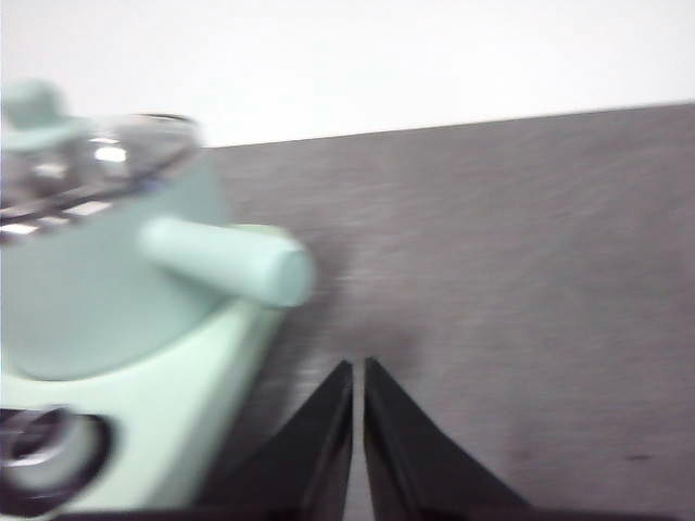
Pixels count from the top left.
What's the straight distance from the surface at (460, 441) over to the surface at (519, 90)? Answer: It comes to 53.3 centimetres.
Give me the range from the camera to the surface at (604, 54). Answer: It's roughly 60.7 centimetres from the lens.
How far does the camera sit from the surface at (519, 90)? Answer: 64.9 centimetres, roughly.
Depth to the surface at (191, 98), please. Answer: Roughly 74.7 centimetres.
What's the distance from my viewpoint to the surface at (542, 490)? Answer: Around 22.3 centimetres.
